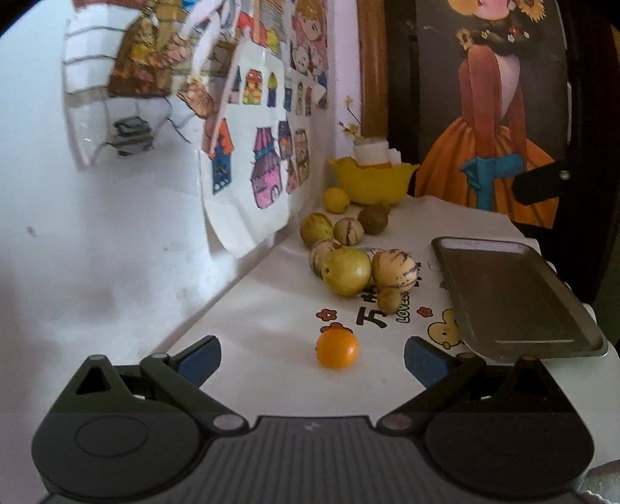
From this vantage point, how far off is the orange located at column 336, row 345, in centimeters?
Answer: Close to 21.9 centimeters.
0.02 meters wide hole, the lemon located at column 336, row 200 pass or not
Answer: Nope
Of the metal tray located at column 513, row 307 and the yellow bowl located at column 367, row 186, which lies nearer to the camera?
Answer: It's the metal tray.
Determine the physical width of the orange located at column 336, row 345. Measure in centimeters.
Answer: 3.4 centimeters, roughly.
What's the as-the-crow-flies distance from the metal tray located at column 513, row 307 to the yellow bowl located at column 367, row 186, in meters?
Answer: approx 0.410 meters
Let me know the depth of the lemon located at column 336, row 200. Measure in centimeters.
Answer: Depth: 59.1 centimeters.
